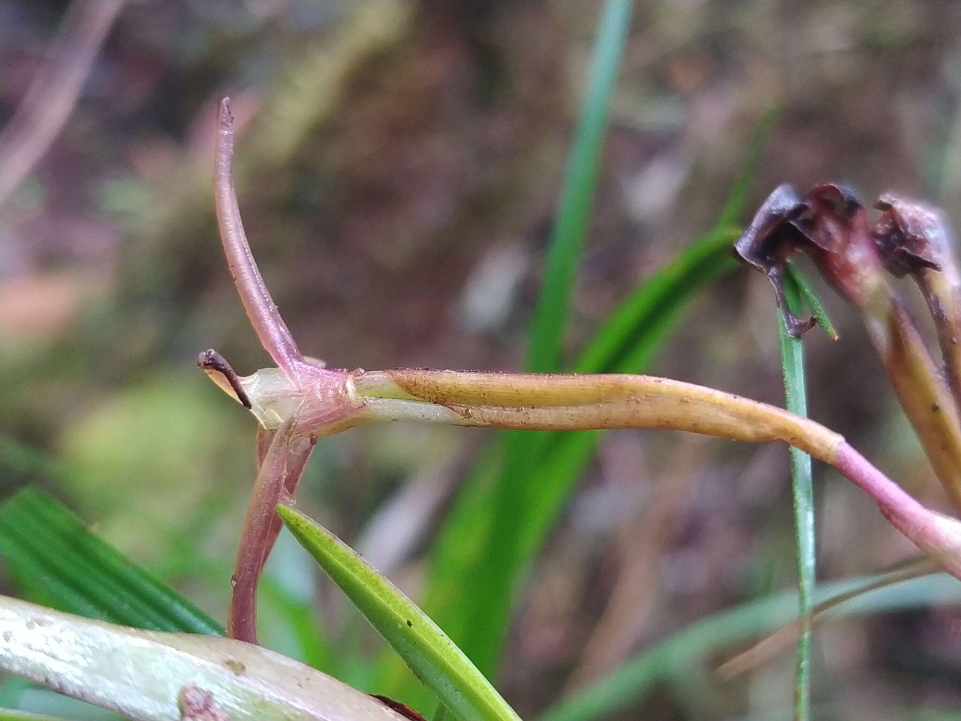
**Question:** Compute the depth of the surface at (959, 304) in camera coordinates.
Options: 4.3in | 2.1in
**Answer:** 2.1in

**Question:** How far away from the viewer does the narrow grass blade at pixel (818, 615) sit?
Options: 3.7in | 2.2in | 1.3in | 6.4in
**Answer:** 2.2in

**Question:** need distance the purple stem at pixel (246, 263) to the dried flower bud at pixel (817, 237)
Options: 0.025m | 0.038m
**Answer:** 0.038m

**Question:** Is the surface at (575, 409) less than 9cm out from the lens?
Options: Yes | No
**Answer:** Yes

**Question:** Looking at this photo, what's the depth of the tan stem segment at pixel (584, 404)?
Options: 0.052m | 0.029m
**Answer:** 0.052m

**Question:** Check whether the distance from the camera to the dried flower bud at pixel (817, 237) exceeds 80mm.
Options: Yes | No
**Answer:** No

